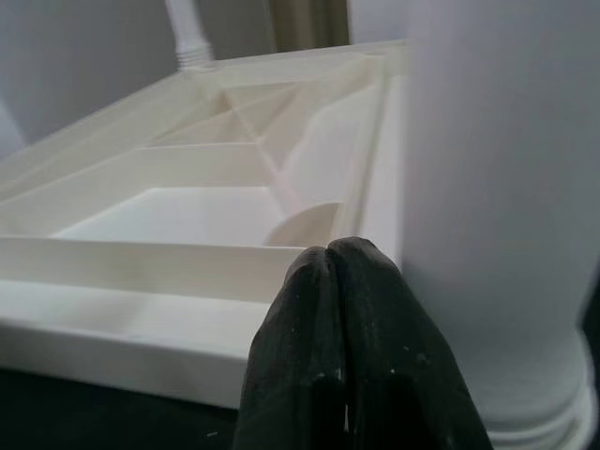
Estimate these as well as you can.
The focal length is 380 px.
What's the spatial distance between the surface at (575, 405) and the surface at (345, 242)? About 7.5 cm
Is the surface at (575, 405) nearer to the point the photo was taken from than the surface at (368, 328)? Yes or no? No
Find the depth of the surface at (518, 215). About 6.9 cm
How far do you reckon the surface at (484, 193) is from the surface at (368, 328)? About 3.4 cm
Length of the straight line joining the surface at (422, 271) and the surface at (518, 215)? About 2.5 cm
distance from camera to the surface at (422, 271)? About 8.7 cm
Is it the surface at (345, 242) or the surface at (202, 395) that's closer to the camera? The surface at (345, 242)
